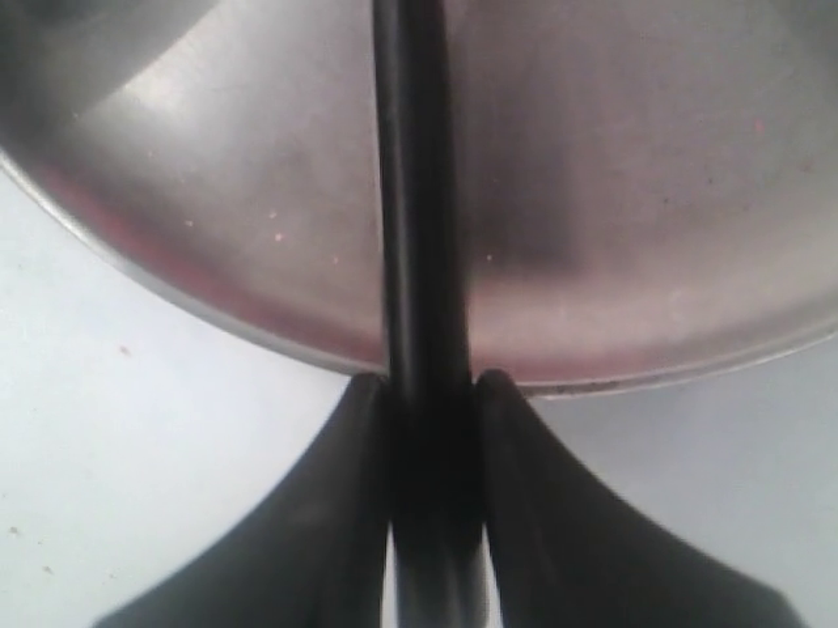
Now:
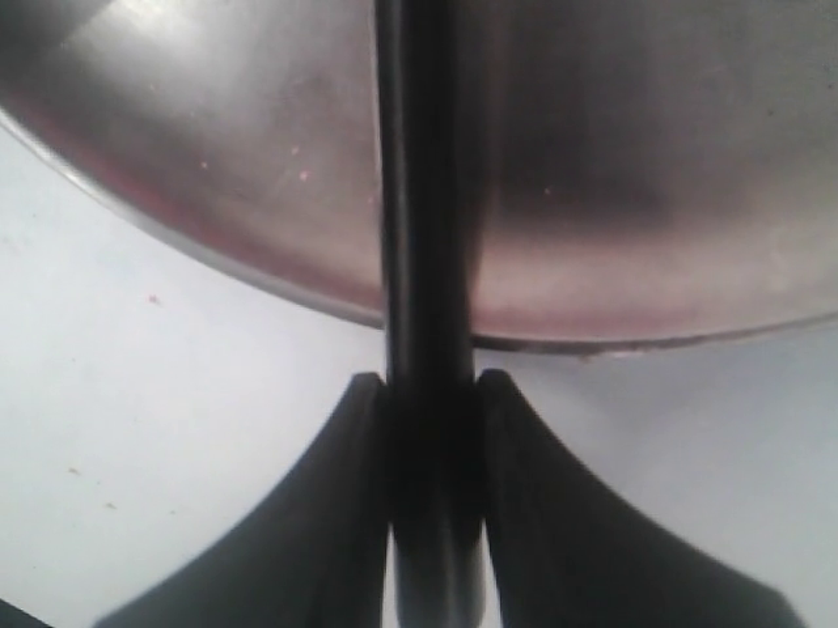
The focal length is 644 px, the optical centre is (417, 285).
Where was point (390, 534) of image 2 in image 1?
on the gripper
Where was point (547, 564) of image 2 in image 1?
on the gripper
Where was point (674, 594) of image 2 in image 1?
on the gripper
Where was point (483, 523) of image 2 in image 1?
on the gripper
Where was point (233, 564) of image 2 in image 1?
on the gripper
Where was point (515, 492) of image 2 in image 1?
on the gripper
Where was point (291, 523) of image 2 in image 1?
on the gripper
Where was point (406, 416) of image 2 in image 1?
on the gripper
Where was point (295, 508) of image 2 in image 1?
on the gripper
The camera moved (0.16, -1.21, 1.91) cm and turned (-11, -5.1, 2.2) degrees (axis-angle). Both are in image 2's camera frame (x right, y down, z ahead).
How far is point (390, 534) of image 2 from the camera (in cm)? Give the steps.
Match in image 1: it moves with the camera, so can't triangulate
Depth: about 7.2 cm
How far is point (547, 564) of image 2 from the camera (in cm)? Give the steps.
Match in image 1: it moves with the camera, so can't triangulate
Depth: about 6.6 cm
